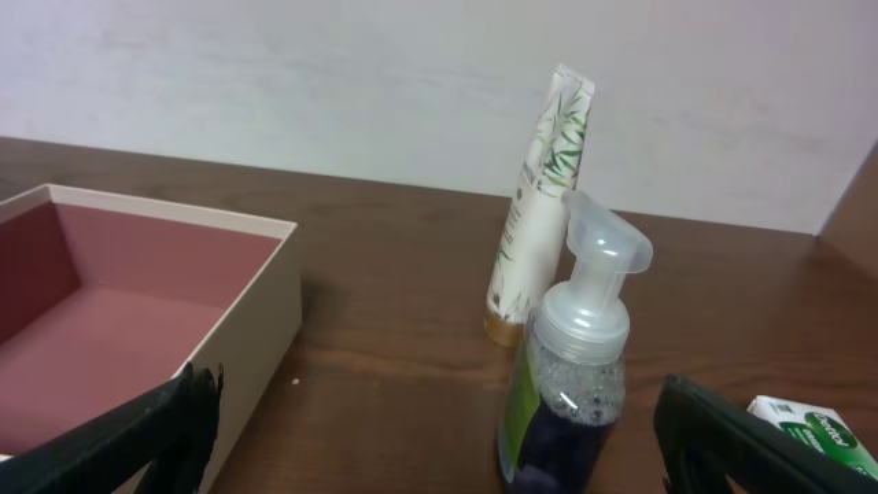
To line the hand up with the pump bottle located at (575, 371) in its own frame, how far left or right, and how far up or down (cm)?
The alignment correction needed for the pump bottle located at (575, 371) in the gripper's own frame is 6.0 cm right and 5.7 cm down.
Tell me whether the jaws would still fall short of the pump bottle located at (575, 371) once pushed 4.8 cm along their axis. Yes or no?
yes
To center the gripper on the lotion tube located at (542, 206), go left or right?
That's right.
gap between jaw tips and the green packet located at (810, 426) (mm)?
Approximately 315 mm.
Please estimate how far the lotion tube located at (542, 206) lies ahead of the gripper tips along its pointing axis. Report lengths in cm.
The lotion tube located at (542, 206) is 20.6 cm ahead.
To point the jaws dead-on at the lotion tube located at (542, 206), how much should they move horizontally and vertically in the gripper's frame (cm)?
To line the gripper up with the lotion tube located at (542, 206) in its own frame, it should move 6.9 cm right and 2.8 cm down.
